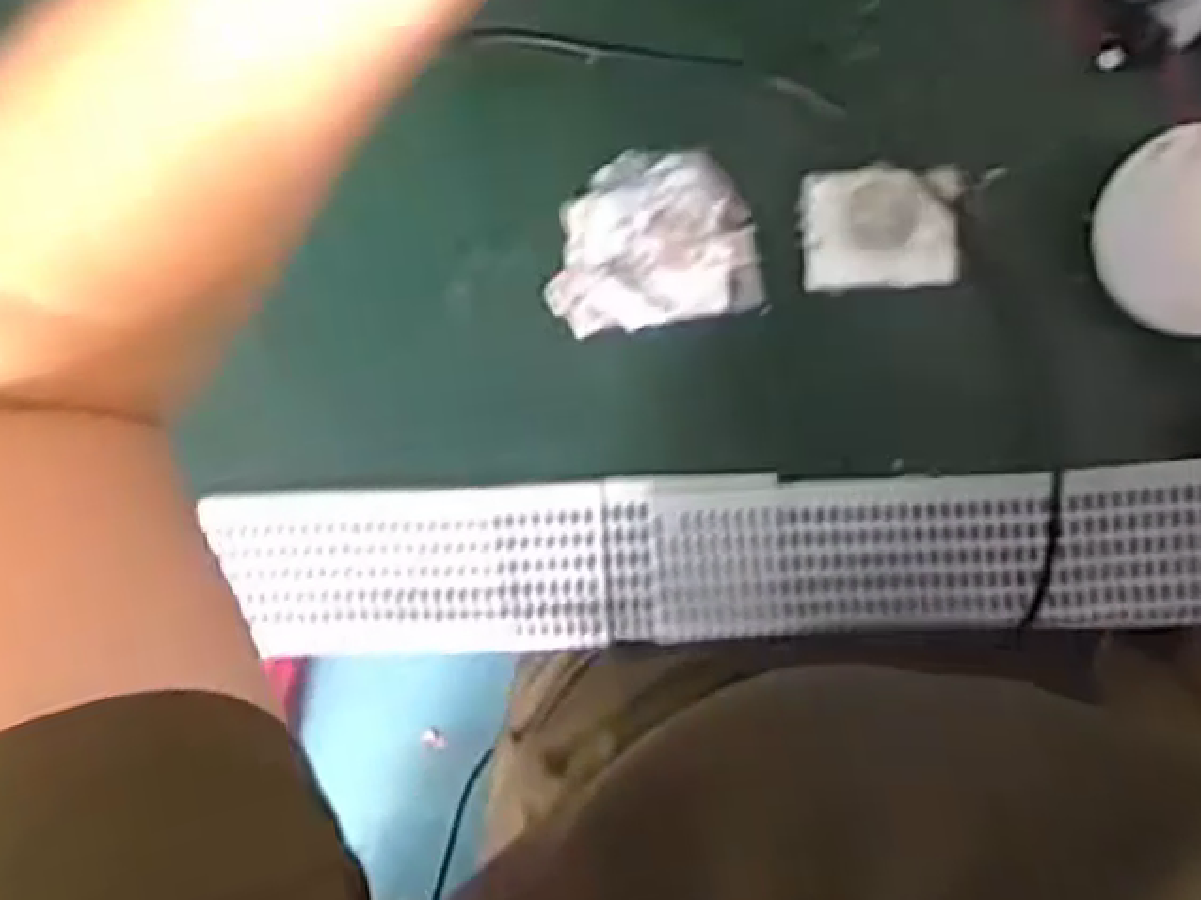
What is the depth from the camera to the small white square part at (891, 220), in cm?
38.9
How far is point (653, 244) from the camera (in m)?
0.391
